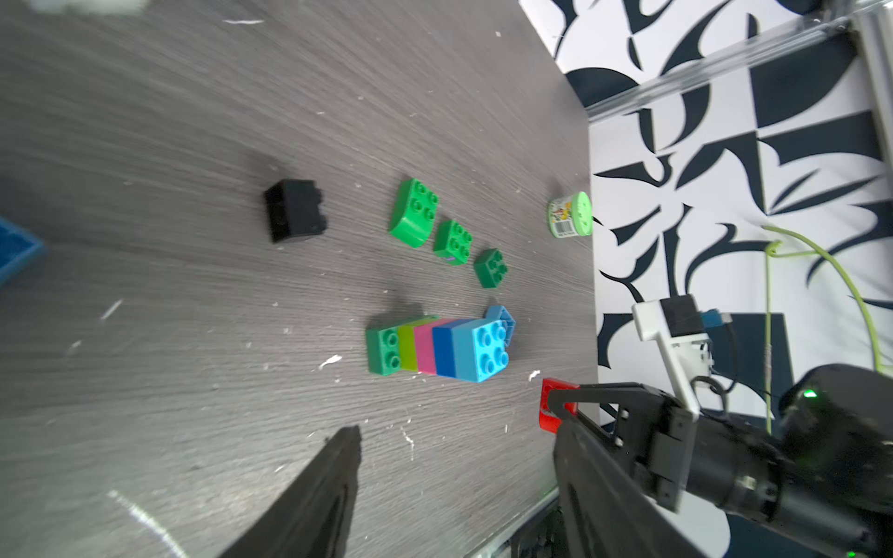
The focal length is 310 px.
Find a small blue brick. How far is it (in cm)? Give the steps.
Location: (442, 335)
Endpoints: (437, 374), (453, 321)
Apparent size = √((453 − 437)² + (374 − 321)²) = 55 px
Actual size ≈ 3.7 cm
Depth = focal length × actual size / apparent size = 310 × 3.7 / 55 = 20.9 cm
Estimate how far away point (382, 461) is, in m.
0.246
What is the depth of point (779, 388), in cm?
53.1
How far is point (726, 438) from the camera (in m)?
0.230
